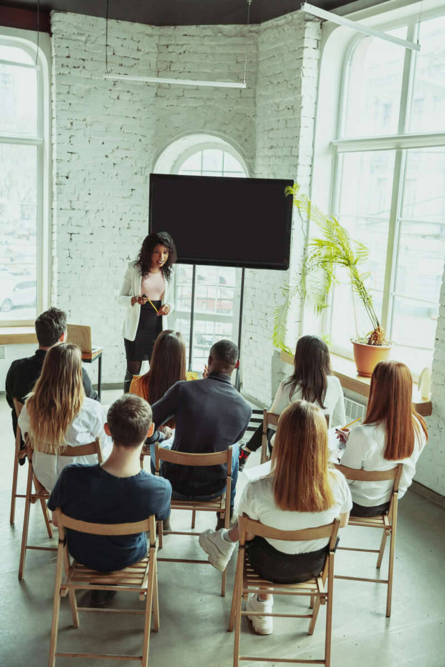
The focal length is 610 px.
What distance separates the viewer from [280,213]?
479 cm

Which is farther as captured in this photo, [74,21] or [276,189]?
[74,21]

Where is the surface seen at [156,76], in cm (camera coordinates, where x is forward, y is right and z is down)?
(606, -66, -255)

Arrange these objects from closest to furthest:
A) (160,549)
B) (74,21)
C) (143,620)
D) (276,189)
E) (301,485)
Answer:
(301,485)
(143,620)
(160,549)
(276,189)
(74,21)

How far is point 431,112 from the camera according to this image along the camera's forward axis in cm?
461

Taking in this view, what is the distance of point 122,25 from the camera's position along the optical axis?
5812 millimetres

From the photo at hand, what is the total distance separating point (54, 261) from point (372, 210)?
311cm

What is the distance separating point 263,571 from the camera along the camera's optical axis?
250 centimetres

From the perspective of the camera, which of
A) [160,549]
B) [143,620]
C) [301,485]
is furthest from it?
[160,549]

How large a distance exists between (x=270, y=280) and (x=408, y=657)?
3742mm

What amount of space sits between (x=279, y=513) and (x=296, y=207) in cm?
369

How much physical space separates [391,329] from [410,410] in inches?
88.4

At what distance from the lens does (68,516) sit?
238 cm

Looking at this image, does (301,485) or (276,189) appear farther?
(276,189)

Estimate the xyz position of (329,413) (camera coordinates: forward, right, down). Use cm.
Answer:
(356, 62, 47)

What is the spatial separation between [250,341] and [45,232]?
2.37 meters

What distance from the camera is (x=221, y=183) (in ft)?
15.7

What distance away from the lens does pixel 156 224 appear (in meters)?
4.98

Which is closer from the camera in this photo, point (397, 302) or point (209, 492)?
point (209, 492)

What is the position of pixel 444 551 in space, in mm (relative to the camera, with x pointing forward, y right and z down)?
(3607, 1312, 1289)

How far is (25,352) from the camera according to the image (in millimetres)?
6152

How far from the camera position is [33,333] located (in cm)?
607

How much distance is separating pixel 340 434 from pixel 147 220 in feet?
12.2
